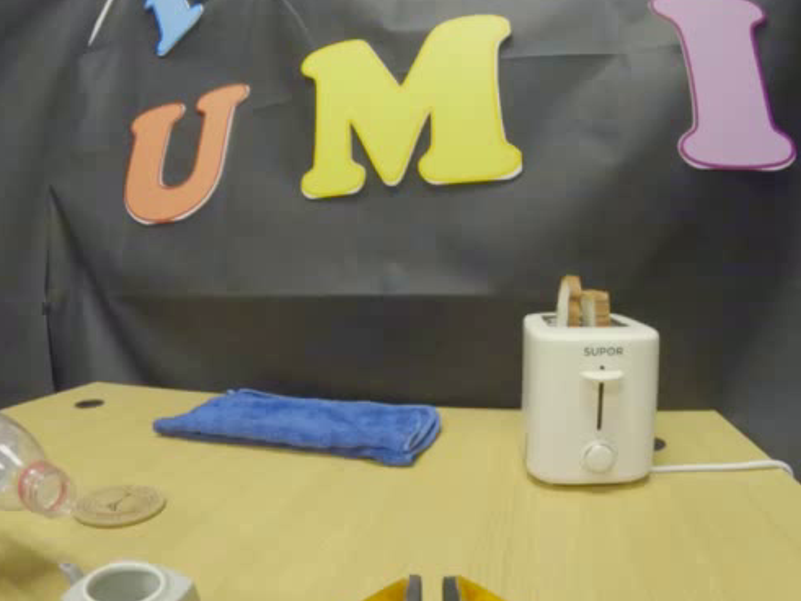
Input: Before I do anything, I need to know how wide the white toaster is. Use cm.
Output: Approximately 12 centimeters
Input: What depth would a depth sensor at the camera report for the blue towel? Use cm.
Output: Approximately 55 centimeters
Input: Guess how far the white toaster is from the lens. Use cm.
Output: Approximately 42 centimeters
